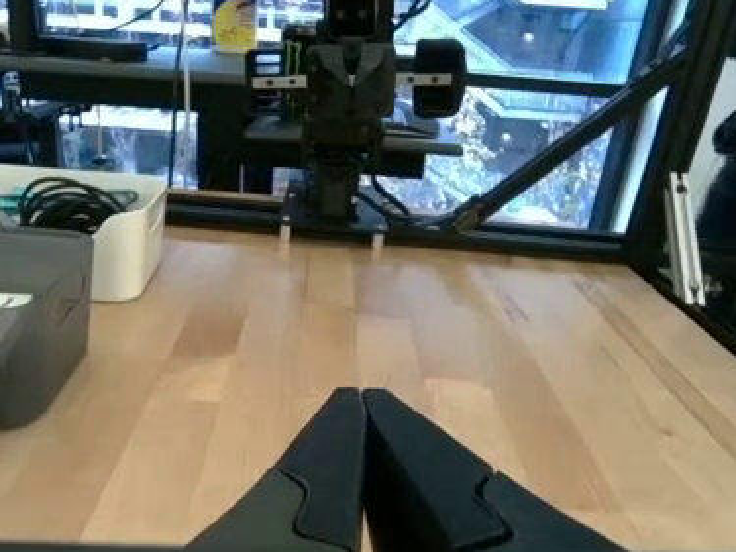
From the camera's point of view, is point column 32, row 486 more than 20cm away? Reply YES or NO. YES
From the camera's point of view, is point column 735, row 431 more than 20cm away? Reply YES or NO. YES
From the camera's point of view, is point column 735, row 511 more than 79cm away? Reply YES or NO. NO
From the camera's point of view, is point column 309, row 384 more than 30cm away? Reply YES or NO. YES
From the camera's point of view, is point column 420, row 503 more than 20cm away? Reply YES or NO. NO
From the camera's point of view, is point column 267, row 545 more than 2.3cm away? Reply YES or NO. YES
